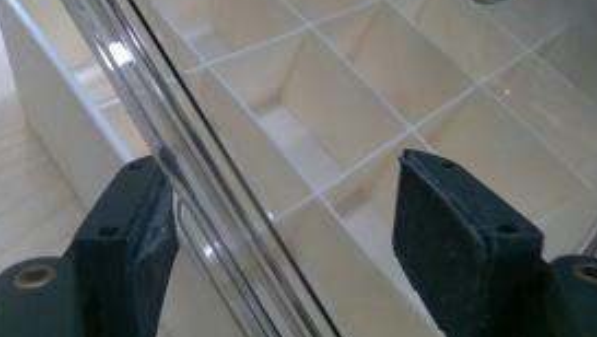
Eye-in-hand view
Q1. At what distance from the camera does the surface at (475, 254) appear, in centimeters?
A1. 7.1 cm

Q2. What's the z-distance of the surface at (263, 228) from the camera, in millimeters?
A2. 86 mm

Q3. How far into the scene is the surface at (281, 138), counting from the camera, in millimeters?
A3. 232 mm

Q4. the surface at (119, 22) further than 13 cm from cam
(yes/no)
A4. no

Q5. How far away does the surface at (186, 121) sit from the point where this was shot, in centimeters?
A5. 8.7 cm

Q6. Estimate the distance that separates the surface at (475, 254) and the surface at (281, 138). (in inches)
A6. 6.5 in

